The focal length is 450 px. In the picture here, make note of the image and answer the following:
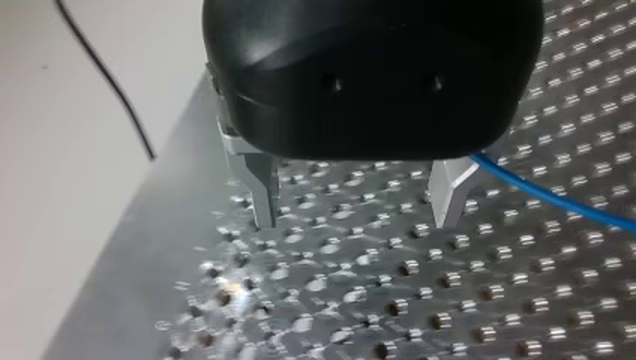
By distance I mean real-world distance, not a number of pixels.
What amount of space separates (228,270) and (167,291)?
0.103 feet

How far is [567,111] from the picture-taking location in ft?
0.837

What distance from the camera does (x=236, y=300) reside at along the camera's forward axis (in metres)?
0.223

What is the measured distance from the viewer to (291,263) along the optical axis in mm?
229

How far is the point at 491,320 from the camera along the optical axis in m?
0.211

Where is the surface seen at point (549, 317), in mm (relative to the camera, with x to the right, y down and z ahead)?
(104, 56, 210)

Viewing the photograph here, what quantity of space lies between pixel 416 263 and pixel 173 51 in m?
0.207

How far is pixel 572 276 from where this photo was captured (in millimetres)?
217

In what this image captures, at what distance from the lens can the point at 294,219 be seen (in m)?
0.239

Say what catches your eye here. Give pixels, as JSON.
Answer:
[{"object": "cable", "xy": [555, 198]}]

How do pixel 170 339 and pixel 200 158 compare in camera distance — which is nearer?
pixel 170 339

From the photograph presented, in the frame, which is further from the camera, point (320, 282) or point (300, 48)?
point (320, 282)

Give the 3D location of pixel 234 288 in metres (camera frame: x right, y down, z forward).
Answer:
(-0.044, 0.047, 0.225)

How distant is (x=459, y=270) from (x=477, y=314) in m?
0.022

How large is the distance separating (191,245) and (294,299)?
0.203 feet

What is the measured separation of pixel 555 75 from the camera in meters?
0.266

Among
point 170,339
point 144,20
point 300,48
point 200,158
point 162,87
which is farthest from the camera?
point 144,20

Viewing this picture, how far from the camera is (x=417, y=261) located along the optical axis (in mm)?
225
